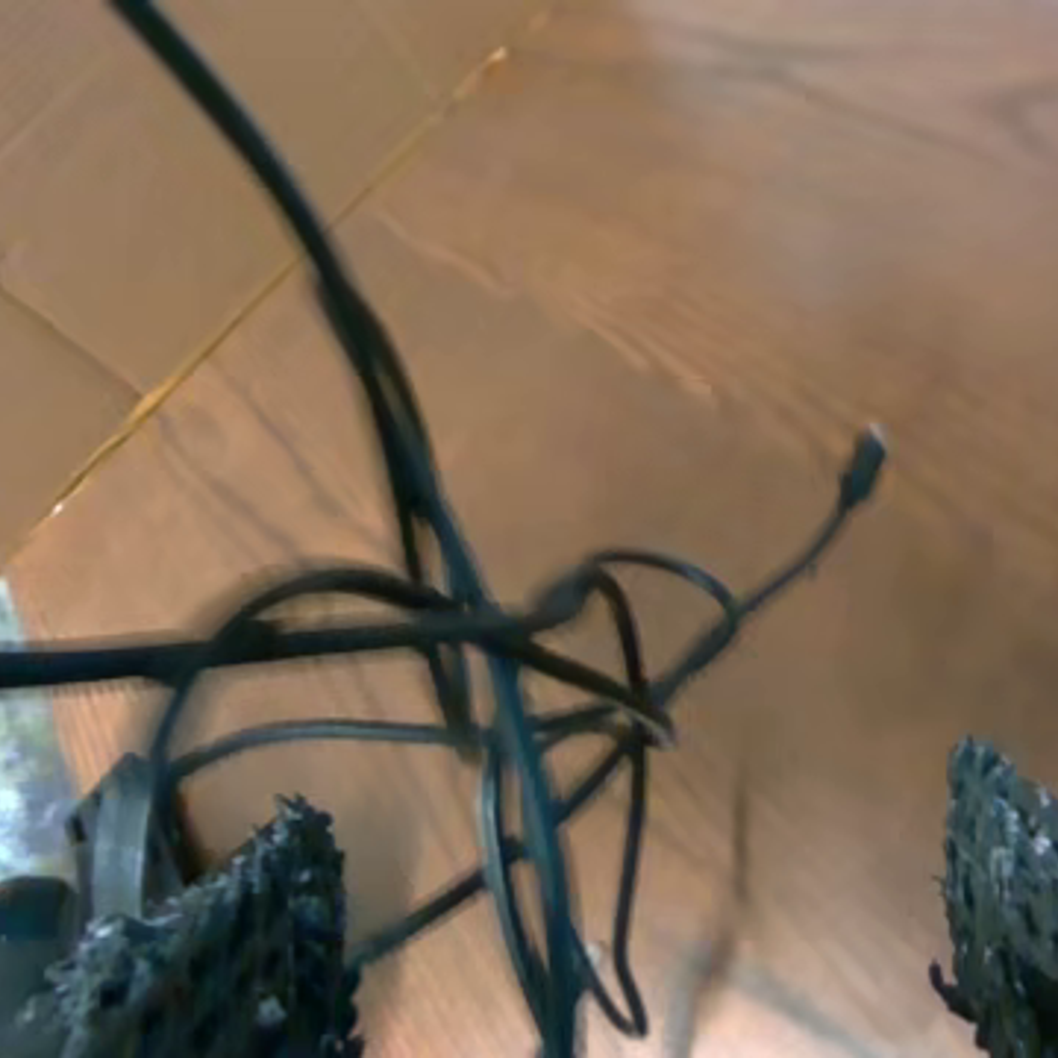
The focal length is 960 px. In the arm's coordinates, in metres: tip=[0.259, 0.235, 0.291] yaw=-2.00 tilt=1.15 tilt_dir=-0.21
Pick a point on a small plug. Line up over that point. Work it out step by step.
Small plug: pixel (868, 454)
Spot straight below the gripper: below the picture
Gap right in the picture ≈ 0.002 m
Gap up in the picture ≈ 0.288 m
Picture right, in the arm's axes = (cos(yaw), sin(yaw)) = (cos(-2.00), sin(-2.00)) = (-0.416, -0.909)
Picture up, in the arm's axes = (-sin(yaw), cos(yaw)) = (0.909, -0.416)
Move = gap right × picture right + gap up × picture up = 0.002 × (-0.416, -0.909) + 0.288 × (0.909, -0.416) = (0.261, -0.122) m
Target = tip + move = (0.259, 0.235) + (0.261, -0.122) = (0.520, 0.113) m
Distance to move = √(0.261² + (-0.122)²) = 0.288 m
Lined up before the move (within 0.02 m)? 0.288 ≥ 0.02, so no
